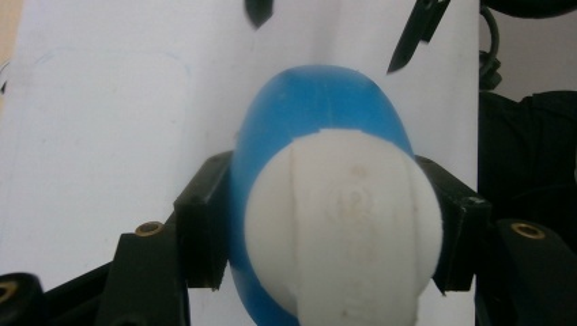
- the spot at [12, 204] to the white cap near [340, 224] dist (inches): 15
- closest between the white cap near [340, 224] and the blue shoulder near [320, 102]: white cap
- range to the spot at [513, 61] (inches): 36
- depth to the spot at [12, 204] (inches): 12
